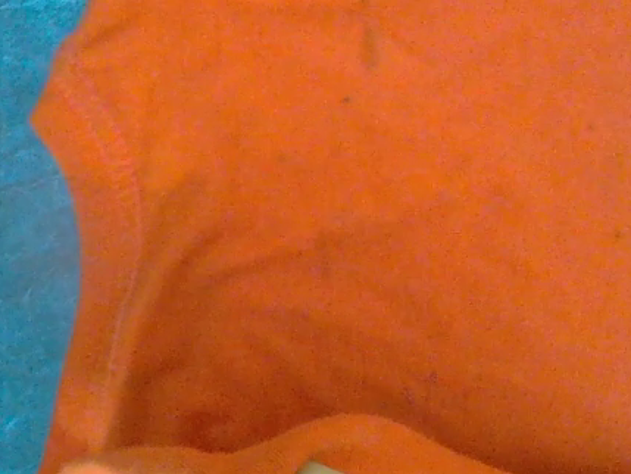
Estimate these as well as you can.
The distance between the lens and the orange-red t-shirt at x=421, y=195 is 221 mm.
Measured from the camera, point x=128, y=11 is 222 mm away.
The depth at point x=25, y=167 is 222 mm.
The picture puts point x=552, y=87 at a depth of 222 mm.
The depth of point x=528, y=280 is 221 mm.
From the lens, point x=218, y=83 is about 222 mm away.
